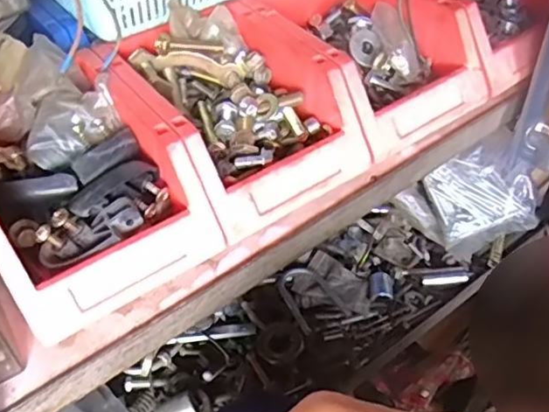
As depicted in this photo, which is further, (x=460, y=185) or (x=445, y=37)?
(x=460, y=185)

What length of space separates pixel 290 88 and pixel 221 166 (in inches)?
3.15

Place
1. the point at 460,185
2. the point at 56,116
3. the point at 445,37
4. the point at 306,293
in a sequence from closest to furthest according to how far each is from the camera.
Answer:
the point at 56,116 → the point at 445,37 → the point at 306,293 → the point at 460,185

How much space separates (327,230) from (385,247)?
0.324 metres

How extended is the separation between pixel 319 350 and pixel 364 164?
283 mm

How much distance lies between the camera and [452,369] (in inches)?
32.33

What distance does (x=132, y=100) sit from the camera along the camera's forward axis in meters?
0.324

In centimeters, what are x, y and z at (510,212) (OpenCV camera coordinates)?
(27.9, 0.9, 68.9)

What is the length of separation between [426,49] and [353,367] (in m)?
0.316

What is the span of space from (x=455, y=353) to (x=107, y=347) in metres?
0.640

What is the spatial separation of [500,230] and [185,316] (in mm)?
485

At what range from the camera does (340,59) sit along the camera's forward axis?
0.344 metres

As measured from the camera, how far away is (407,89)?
402mm

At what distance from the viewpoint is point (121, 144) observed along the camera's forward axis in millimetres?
316

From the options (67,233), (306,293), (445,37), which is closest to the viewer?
(67,233)

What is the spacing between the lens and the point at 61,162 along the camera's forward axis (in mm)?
322

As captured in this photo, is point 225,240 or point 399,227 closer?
point 225,240

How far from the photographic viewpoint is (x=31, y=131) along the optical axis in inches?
12.64

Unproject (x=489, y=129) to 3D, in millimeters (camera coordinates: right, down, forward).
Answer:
(162, -57, 438)

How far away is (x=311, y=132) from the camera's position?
0.359 m

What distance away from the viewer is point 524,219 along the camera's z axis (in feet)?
2.273

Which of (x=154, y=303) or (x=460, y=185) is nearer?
(x=154, y=303)

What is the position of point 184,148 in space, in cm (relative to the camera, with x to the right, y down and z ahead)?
(-4.7, -3.0, 29.8)
